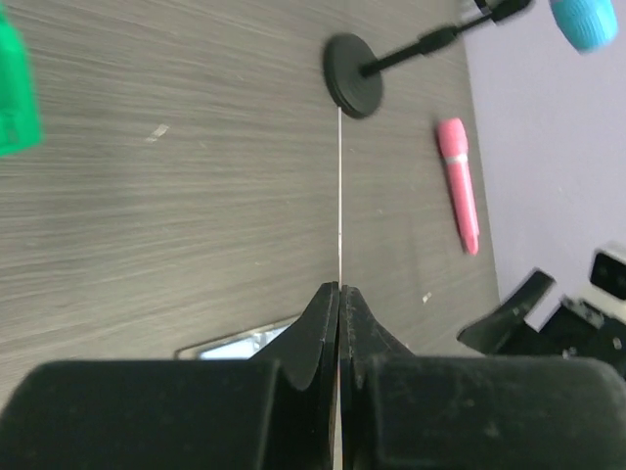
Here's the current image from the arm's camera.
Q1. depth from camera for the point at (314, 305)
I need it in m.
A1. Estimated at 0.118 metres.

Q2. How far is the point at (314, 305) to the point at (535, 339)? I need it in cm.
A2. 34.4 centimetres

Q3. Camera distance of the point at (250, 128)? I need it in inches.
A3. Approximately 17.0 inches.

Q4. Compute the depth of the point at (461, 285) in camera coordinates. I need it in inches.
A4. 28.5 inches or so.

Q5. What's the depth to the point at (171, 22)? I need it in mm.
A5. Somewhere near 381 millimetres.

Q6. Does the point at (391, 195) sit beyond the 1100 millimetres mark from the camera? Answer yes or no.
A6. No

